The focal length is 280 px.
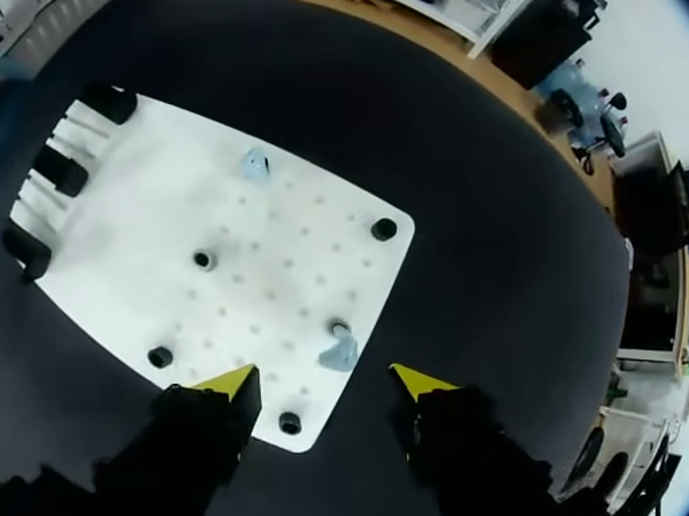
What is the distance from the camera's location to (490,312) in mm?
188

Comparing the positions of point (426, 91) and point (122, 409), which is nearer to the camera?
point (122, 409)

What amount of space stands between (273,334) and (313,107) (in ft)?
0.50

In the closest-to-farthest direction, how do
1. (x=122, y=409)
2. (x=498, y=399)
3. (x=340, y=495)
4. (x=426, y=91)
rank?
(x=122, y=409)
(x=340, y=495)
(x=498, y=399)
(x=426, y=91)

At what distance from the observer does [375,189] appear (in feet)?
0.59

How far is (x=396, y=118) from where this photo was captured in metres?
0.19

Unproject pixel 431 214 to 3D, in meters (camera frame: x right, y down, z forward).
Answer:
(0.059, -0.030, 0.186)

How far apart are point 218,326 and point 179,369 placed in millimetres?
36

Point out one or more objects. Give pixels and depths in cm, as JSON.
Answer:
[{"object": "stands", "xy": [204, 261], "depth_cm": 13.6}]

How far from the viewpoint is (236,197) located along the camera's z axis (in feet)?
0.50

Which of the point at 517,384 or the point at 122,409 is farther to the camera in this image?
the point at 517,384

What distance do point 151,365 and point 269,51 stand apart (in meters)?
0.24

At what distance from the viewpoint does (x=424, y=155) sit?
193mm

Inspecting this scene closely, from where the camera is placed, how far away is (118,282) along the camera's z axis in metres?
0.13

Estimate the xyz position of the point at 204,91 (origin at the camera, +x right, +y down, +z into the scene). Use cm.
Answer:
(-10.1, -12.3, 16.3)

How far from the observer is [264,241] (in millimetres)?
153

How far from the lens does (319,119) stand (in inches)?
7.02

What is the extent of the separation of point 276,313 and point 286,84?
0.16 m
